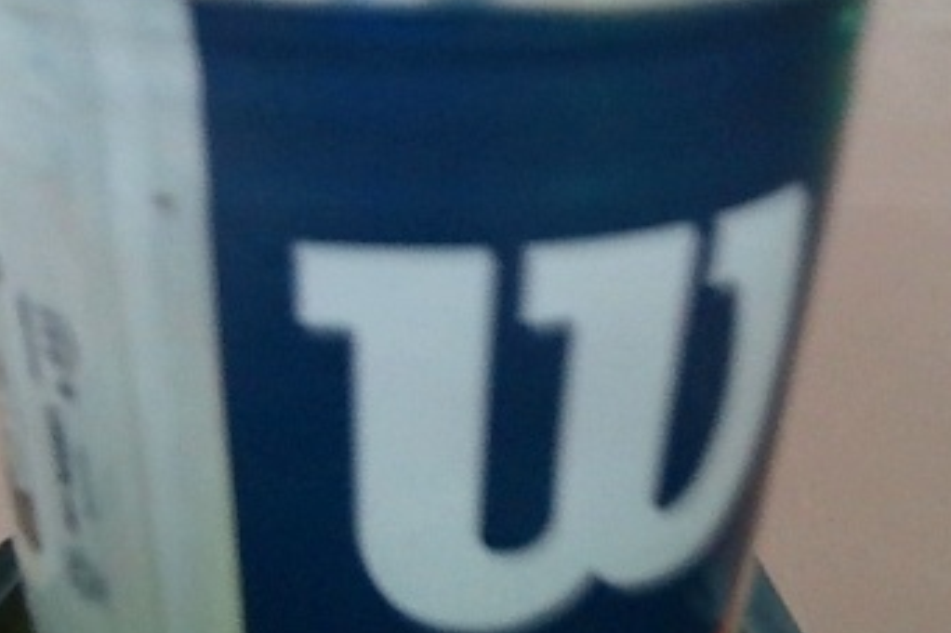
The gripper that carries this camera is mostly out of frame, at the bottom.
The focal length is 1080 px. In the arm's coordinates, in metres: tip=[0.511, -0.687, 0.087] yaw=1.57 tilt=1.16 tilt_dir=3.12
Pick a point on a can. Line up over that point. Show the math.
Can: at (389, 90)
Where the gripper would land: below the image
Offset right in the image ≈ 0.003 m
Offset up in the image ≈ -0.050 m (as if seen from straight overhead; perspective puts the point's pixel above the landing spot)
Image right, in the arm's axes = (cos(yaw), sin(yaw)) = (cos(1.57), sin(1.57)) = (0.001, 1.000)
Image up, in the arm's axes = (-sin(yaw), cos(yaw)) = (-1.000, 0.001)
Move = offset right × image right + offset up × image up = 0.003 × (0.001, 1.000) + (-0.050) × (-1.000, 0.001) = (0.050, 0.003) m
Target = tip + move = (0.511, -0.687) + (0.050, 0.003) = (0.561, -0.684) m
Length of the move = √(0.050² + 0.003²) = 0.050 m
Lined up to begin with (within 0.02 m)? 0.050 ≥ 0.02, so no
